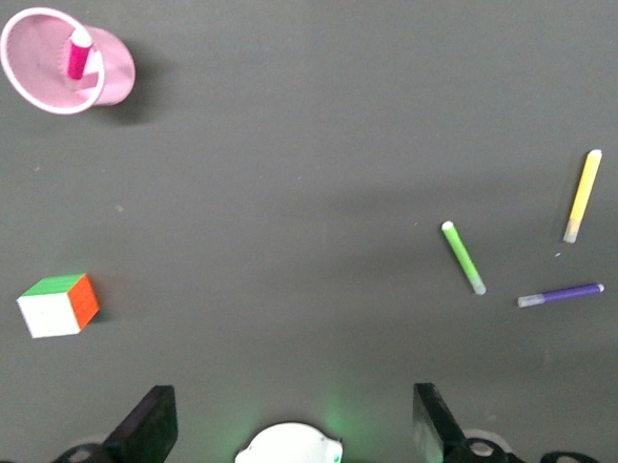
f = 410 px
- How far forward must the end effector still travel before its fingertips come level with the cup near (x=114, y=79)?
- 27.6 centimeters forward.
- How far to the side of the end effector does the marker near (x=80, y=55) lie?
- Probably 21.7 centimeters to the left.
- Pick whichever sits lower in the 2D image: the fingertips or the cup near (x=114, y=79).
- In the 2D image, the fingertips appear lower than the cup near (x=114, y=79).
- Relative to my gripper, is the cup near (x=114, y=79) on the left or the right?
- The cup near (x=114, y=79)? left.
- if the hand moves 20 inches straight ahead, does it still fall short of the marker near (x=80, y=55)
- no
